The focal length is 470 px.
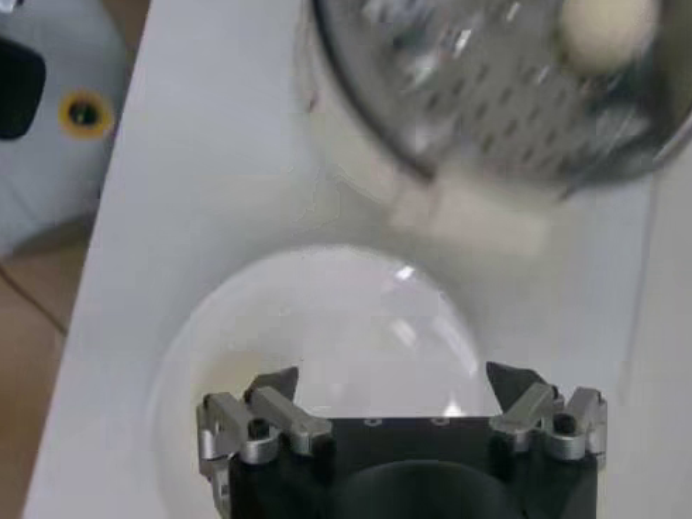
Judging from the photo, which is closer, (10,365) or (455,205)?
(455,205)

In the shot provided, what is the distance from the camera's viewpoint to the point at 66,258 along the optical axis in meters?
1.05

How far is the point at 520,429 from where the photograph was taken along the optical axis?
148 millimetres

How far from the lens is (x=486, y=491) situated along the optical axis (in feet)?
0.41

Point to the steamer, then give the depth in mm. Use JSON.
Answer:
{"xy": [526, 85], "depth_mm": 350}

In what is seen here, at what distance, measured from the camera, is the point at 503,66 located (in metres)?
0.34

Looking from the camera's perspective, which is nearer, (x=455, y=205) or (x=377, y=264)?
(x=455, y=205)

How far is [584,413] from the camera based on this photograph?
0.508 feet

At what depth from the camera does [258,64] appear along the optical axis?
1.464 ft

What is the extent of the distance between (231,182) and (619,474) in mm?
541

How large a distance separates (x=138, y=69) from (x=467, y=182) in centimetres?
31.7

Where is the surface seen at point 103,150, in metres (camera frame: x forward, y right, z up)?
(0.885, -0.447, 0.201)

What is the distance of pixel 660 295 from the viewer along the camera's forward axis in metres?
0.54

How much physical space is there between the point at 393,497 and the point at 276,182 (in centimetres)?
35.9

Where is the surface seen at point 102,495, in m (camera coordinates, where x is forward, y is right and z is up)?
(0.400, -0.207, -0.201)

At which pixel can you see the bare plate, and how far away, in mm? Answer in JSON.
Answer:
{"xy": [329, 332], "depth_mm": 447}

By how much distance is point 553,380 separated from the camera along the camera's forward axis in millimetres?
511

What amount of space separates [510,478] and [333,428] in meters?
0.06

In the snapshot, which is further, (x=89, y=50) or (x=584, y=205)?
(x=89, y=50)
